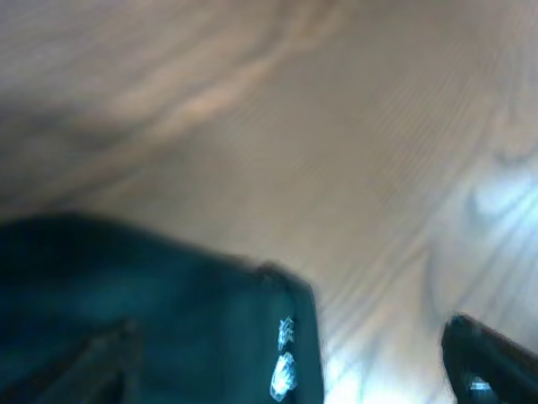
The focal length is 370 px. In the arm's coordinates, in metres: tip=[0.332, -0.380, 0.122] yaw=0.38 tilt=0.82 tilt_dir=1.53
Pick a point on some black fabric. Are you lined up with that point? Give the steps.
Black fabric: at (40, 278)
Spot straight below the gripper: (199, 319)
Offset right in the image ≈ -0.082 m
Offset up in the image ≈ 0.020 m
Image right, in the arm's axes = (cos(yaw), sin(yaw)) = (cos(0.38), sin(0.38)) = (0.929, 0.371)
Image up, in the arm's axes = (-sin(yaw), cos(yaw)) = (-0.371, 0.929)
Move = offset right × image right + offset up × image up = -0.082 × (0.929, 0.371) + 0.020 × (-0.371, 0.929) = (-0.084, -0.012) m
New position = tip + move = (0.332, -0.380) + (-0.084, -0.012) = (0.248, -0.392) m
Distance to move = √((-0.084)² + (-0.012)²) = 0.085 m
Lined up (within 0.02 m)? 0.085 ≥ 0.02, so no
